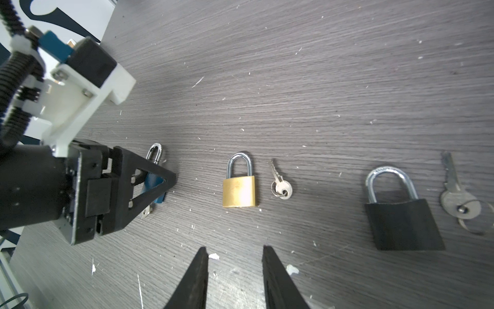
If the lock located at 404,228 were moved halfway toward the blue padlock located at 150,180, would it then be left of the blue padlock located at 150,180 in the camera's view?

No.

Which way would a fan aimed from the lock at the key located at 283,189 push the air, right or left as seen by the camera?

Left.

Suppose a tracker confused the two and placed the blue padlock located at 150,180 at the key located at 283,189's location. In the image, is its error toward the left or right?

Right.

